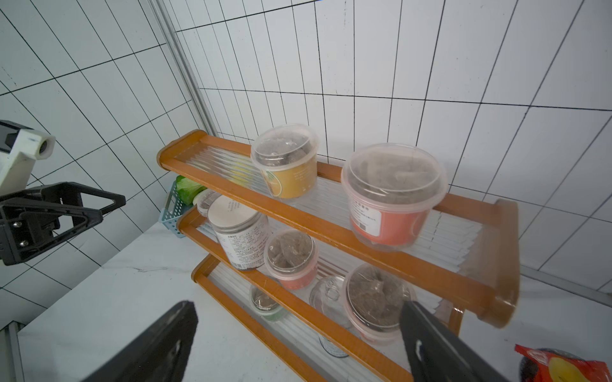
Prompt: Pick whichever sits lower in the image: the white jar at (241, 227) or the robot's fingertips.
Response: In the image, the robot's fingertips appear lower than the white jar at (241, 227).

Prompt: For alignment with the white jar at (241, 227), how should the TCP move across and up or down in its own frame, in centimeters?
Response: It's 8.3 centimeters left and 8.9 centimeters down in the gripper's frame.

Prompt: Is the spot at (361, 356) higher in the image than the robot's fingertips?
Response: No.

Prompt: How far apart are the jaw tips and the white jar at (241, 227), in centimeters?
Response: The white jar at (241, 227) is 22.2 centimeters away.

